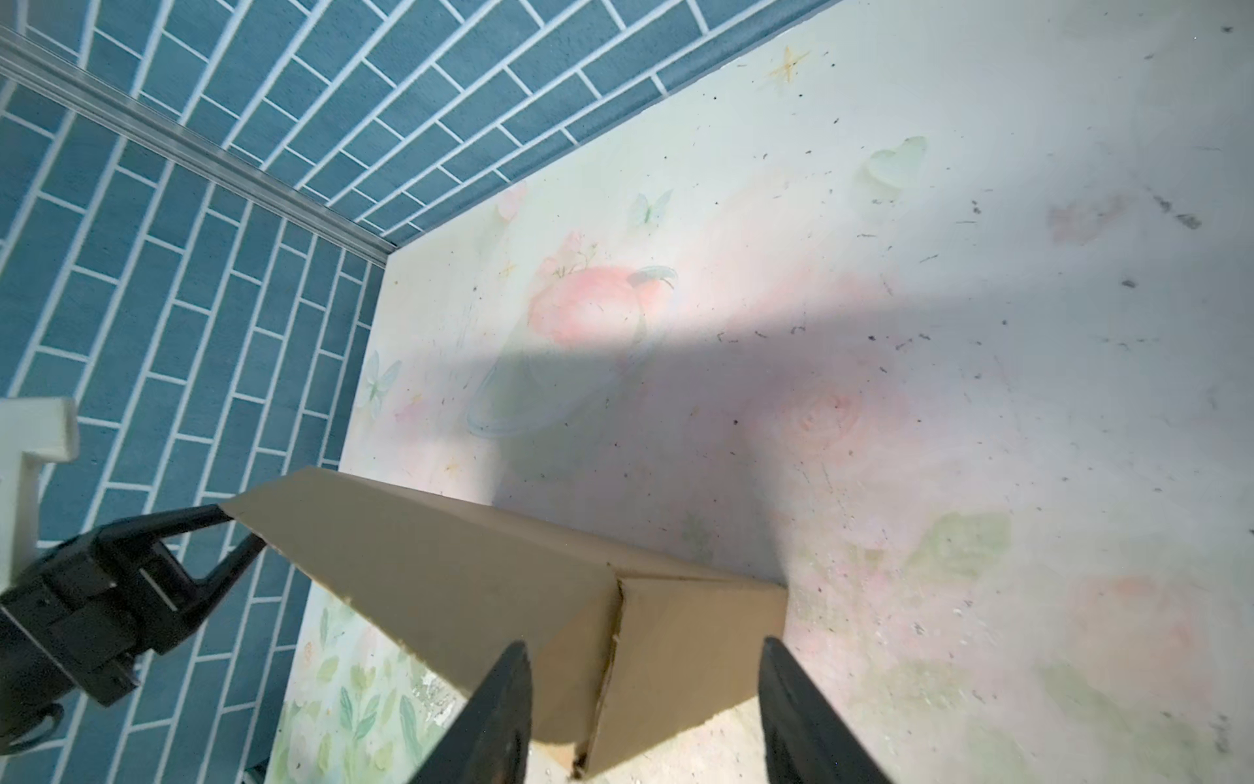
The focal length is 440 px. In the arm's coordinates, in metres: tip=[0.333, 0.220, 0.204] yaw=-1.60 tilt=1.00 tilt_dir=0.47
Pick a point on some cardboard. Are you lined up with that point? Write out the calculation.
Cardboard: pixel (642, 630)
Where the gripper would land if lowered straight down: (847, 616)
Error right in the image ≈ -0.029 m
Error up in the image ≈ 0.002 m
Image right, in the arm's axes = (cos(yaw), sin(yaw)) = (cos(-1.60), sin(-1.60)) = (-0.029, -1.000)
Image up, in the arm's axes = (-sin(yaw), cos(yaw)) = (1.000, -0.029)
Move = error right * image right + error up * image up = -0.029 * (-0.029, -1.000) + 0.002 * (1.000, -0.029) = (0.003, 0.029) m
New position = tip + move = (0.333, 0.220) + (0.003, 0.029) = (0.336, 0.249) m
Length of the move = sqrt(0.003^2 + 0.029^2) = 0.029 m
Lined up (within 0.02 m)? 0.029 >= 0.02, so no
